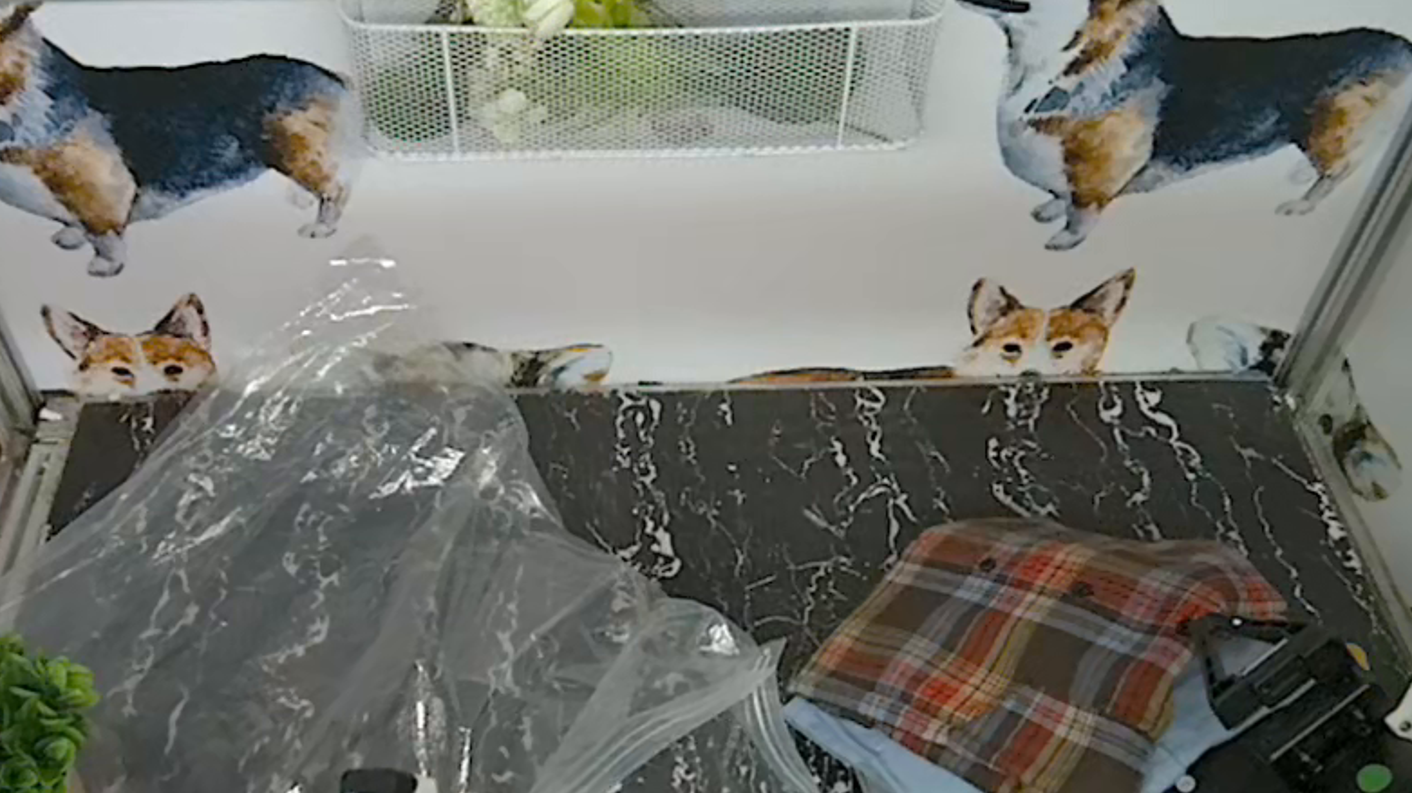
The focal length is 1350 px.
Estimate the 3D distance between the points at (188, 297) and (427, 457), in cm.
27.1
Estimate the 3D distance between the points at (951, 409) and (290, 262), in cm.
60.5
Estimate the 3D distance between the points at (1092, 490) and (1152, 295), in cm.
20.1
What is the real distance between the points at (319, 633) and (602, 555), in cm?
23.8
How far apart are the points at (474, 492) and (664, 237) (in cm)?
27.0
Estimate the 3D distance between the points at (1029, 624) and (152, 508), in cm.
70.9
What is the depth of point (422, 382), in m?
1.260
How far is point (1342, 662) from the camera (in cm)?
65.7
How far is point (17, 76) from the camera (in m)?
1.020
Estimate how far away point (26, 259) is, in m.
1.149
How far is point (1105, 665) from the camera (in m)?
0.844
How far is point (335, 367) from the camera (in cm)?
115.7
